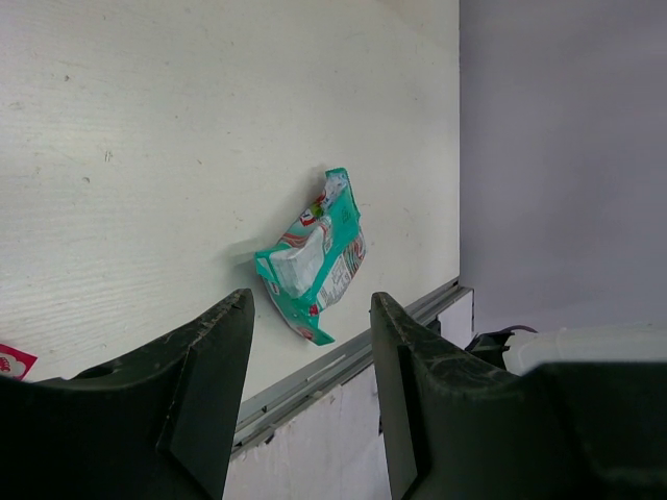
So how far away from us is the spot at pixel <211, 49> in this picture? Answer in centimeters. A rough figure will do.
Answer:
30 centimeters or so.
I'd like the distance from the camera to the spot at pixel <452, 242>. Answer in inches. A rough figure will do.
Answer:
It's 30 inches away.
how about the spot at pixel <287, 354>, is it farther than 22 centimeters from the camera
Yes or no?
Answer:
yes
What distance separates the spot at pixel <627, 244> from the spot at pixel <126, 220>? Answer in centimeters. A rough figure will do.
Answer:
roughly 76 centimeters
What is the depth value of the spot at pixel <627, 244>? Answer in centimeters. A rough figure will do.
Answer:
Looks like 68 centimeters.
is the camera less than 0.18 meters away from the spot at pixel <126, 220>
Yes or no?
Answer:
no
